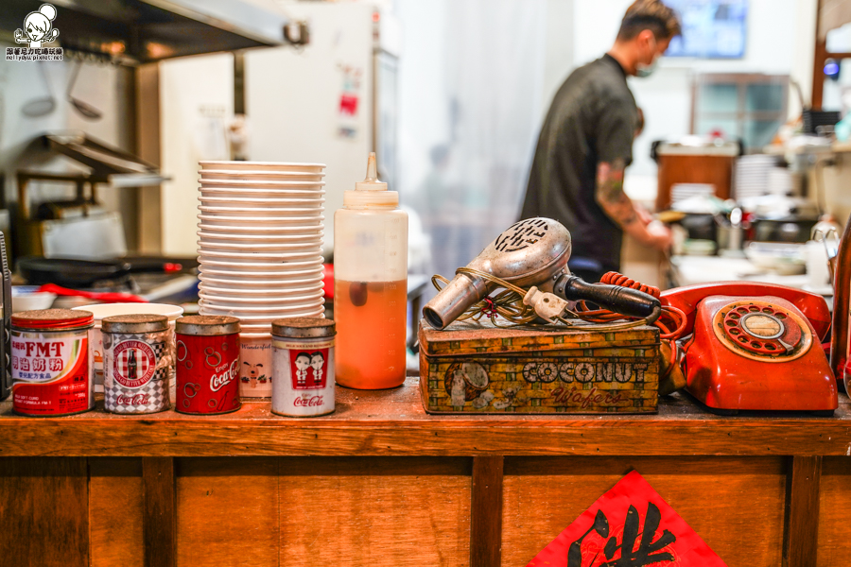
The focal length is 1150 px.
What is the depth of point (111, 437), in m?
1.09
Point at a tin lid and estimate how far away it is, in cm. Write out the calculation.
Location: (530, 340)
Edges: (417, 336), (657, 340)
Size in the image = √((657 - 417)² + (340 - 336)²) = 240 px
Physical size ≈ 23.3 cm
Depth = focal length · physical size / size in the image = 1150 · 23.3 / 240 = 111.6 cm
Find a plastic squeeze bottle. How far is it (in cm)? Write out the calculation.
Location: (370, 284)
Edges: (370, 154), (370, 388)
Size in the image = 388 - 154 = 234 px
Physical size ≈ 24.1 cm
Depth = focal length · physical size / size in the image = 1150 · 24.1 / 234 = 118.4 cm
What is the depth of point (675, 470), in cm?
113.6
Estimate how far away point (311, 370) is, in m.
1.09
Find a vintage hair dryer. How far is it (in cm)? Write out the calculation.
Location: (530, 268)
Edges: (457, 274), (659, 302)
Size in the image = √((659 - 457)² + (302 - 274)²) = 204 px
Physical size ≈ 20.5 cm
Depth = focal length · physical size / size in the image = 1150 · 20.5 / 204 = 115.6 cm
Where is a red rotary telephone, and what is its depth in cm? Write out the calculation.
Location: (755, 348)
Edges: (662, 302), (836, 387)
Size in the image = √((836 - 662)² + (387 - 302)²) = 194 px
Physical size ≈ 19.6 cm
Depth = focal length · physical size / size in the image = 1150 · 19.6 / 194 = 116.2 cm
